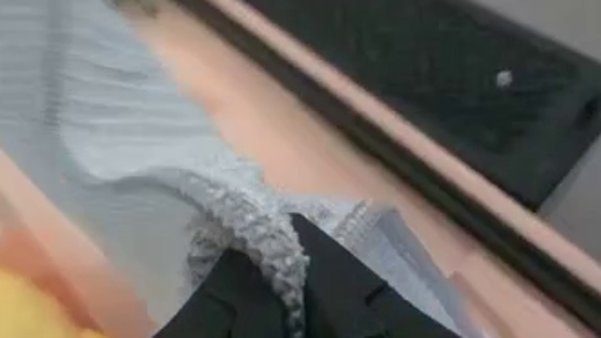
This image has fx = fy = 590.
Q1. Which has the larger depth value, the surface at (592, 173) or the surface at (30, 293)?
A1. the surface at (592, 173)

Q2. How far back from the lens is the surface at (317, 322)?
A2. around 7.5 centimetres

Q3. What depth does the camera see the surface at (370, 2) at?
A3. around 95.9 centimetres

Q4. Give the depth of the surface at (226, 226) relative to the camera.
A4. around 9.7 centimetres

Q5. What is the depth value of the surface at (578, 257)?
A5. around 47.2 centimetres

